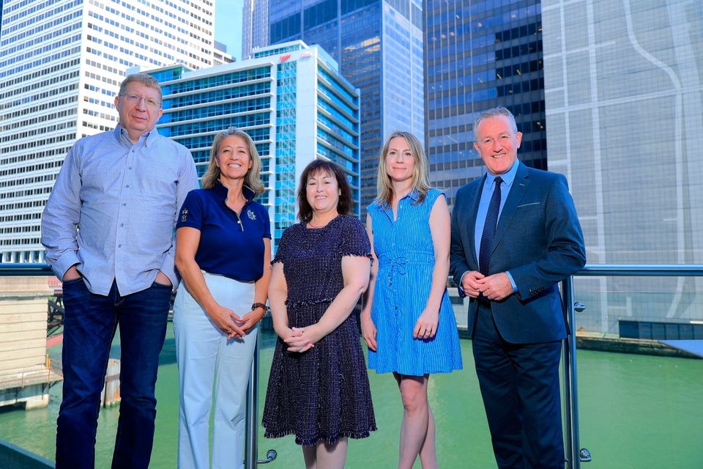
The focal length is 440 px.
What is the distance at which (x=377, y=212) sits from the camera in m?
2.02

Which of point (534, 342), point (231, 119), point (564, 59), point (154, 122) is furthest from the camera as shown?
point (231, 119)

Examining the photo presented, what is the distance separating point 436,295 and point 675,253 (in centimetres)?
4864

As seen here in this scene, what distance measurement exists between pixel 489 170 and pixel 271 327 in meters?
1.16

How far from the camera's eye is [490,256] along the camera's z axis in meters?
1.75

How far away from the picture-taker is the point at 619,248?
4178 centimetres

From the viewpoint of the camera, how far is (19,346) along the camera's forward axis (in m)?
2.56

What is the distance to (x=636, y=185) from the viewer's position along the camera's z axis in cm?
4194

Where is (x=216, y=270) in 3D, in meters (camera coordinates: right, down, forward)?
(-0.58, 0.15, 1.88)

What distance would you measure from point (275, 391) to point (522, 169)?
1.36 metres

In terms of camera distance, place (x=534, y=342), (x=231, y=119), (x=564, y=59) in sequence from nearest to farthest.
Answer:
(x=534, y=342) → (x=564, y=59) → (x=231, y=119)

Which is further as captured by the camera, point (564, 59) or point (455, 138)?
point (455, 138)

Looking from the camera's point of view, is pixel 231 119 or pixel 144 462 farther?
pixel 231 119

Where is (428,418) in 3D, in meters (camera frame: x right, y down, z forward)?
(0.32, 0.77, 1.83)

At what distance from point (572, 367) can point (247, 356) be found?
1.42m

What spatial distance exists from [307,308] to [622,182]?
159 ft

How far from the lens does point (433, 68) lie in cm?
5819

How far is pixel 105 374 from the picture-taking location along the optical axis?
1.88 meters

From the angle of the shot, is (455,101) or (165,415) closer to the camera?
(165,415)

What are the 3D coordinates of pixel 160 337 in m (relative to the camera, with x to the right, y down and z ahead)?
(-0.83, 0.44, 1.90)

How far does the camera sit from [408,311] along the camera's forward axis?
6.05 ft

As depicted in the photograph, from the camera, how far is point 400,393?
1848 mm

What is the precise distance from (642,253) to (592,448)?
4743 centimetres
